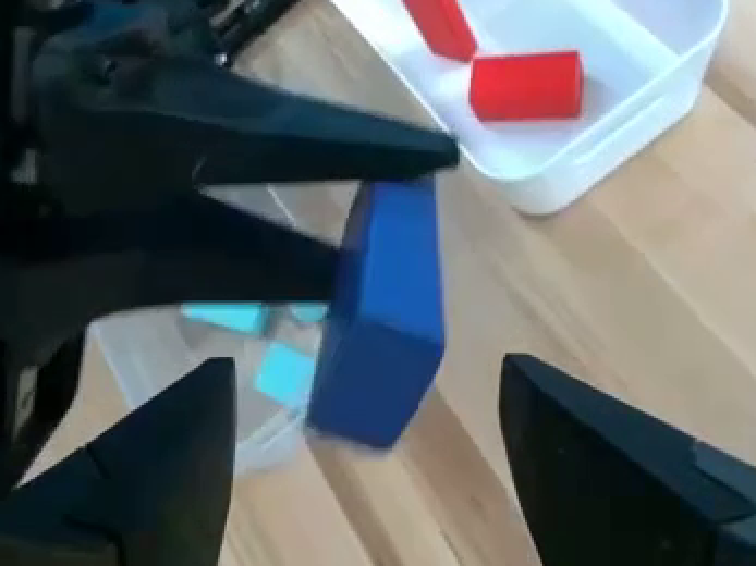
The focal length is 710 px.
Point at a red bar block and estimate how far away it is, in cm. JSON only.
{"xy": [526, 85], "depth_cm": 40.9}
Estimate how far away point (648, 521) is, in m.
0.067
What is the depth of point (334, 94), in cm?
50.6
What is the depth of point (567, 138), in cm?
42.0
